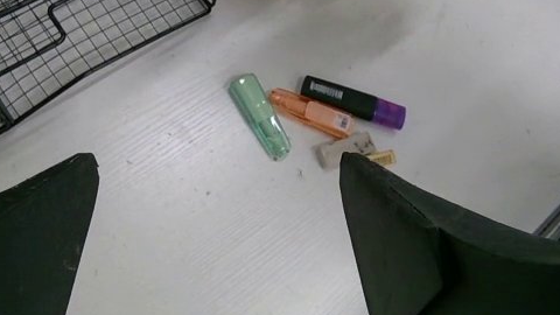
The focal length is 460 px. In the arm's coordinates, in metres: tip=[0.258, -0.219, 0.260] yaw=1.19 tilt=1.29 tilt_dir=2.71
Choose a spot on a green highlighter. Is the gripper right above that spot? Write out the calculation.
Green highlighter: pixel (246, 91)
Going straight down, the gripper lands at: (171, 247)
Error right in the picture ≈ 0.062 m
Error up in the picture ≈ 0.139 m
Picture right, in the arm's axes = (cos(yaw), sin(yaw)) = (cos(1.19), sin(1.19)) = (0.372, 0.928)
Picture up, in the arm's axes = (-sin(yaw), cos(yaw)) = (-0.928, 0.372)
Move = error right × picture right + error up × picture up = 0.062 × (0.372, 0.928) + 0.139 × (-0.928, 0.372) = (-0.106, 0.109) m
Target = tip + move = (0.258, -0.219) + (-0.106, 0.109) = (0.152, -0.110) m
Length of the move = √((-0.106)² + 0.109²) = 0.152 m
Lined up (within 0.02 m)? 0.152 ≥ 0.02, so no
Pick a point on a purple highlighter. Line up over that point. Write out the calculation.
Purple highlighter: pixel (361, 105)
Going straight down, the gripper lands at: (171, 247)
Error right in the picture ≈ 0.173 m
Error up in the picture ≈ 0.132 m
Picture right, in the arm's axes = (cos(yaw), sin(yaw)) = (cos(1.19), sin(1.19)) = (0.372, 0.928)
Picture up, in the arm's axes = (-sin(yaw), cos(yaw)) = (-0.928, 0.372)
Move = error right × picture right + error up × picture up = 0.173 × (0.372, 0.928) + 0.132 × (-0.928, 0.372) = (-0.058, 0.210) m
Target = tip + move = (0.258, -0.219) + (-0.058, 0.210) = (0.200, -0.009) m
Length of the move = √((-0.058)² + 0.210²) = 0.218 m
Lined up to begin with (within 0.02 m)? 0.218 ≥ 0.02, so no
